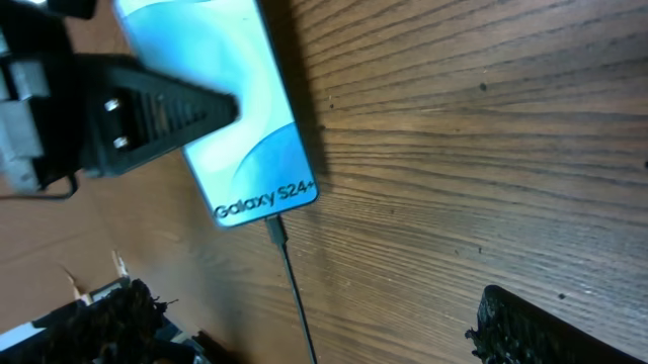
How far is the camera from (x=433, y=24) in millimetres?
154

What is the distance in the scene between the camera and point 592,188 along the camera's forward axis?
0.447ft

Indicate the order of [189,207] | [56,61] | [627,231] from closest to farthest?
[627,231], [56,61], [189,207]

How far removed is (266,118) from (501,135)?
0.129m

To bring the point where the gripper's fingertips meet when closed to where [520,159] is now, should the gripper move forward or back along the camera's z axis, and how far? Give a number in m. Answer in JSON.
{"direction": "forward", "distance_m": 0.055}

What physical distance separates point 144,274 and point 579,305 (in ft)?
2.555

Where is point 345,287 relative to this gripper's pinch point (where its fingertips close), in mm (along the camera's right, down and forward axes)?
(20, 53, 173)

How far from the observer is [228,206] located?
0.221m

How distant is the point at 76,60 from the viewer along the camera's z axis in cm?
18.2

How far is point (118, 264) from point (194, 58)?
0.810 metres

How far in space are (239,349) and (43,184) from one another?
1.311 feet

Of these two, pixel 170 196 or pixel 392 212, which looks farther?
pixel 170 196

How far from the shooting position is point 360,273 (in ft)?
0.822

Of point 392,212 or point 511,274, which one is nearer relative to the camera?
point 511,274

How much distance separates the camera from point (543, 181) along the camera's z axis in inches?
5.80

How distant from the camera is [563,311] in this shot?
0.530ft

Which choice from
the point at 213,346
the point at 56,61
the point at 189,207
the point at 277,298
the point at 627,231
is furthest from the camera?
the point at 213,346

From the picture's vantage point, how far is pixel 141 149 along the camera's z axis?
0.196 m

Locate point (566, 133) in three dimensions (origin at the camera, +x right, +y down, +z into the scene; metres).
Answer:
(0.102, -0.019, 0.136)

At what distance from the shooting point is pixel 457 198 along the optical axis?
17.7 cm

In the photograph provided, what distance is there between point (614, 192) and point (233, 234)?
0.322m

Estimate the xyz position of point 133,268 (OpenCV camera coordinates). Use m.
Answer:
(-0.449, 0.210, 0.780)

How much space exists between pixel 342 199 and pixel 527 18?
0.483 ft

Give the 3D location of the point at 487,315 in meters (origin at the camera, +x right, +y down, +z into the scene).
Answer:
(0.046, 0.038, 0.091)

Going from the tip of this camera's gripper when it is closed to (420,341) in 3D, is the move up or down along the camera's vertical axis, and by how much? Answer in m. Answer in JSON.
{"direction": "down", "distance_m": 0.080}

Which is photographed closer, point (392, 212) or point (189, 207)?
point (392, 212)

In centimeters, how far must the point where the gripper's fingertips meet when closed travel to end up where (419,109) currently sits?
11.9
